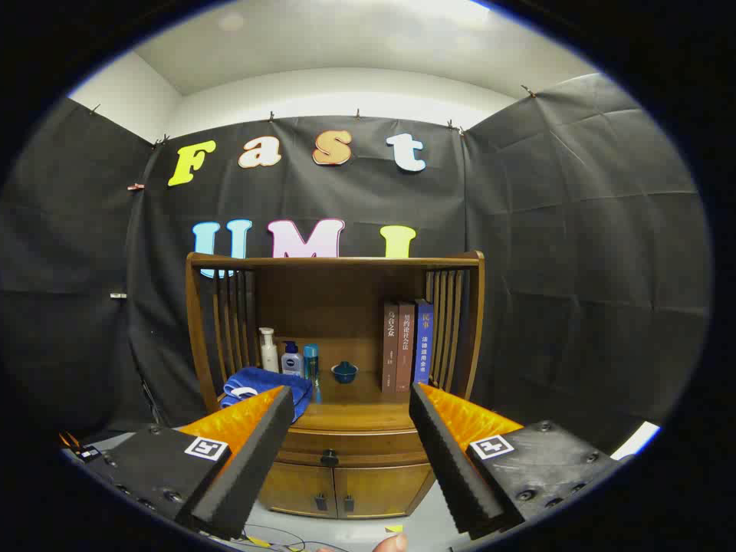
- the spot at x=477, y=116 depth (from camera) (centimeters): 128.0
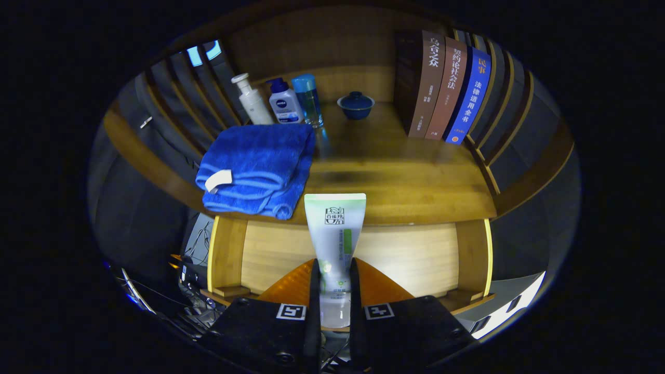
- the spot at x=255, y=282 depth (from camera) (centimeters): 29.9
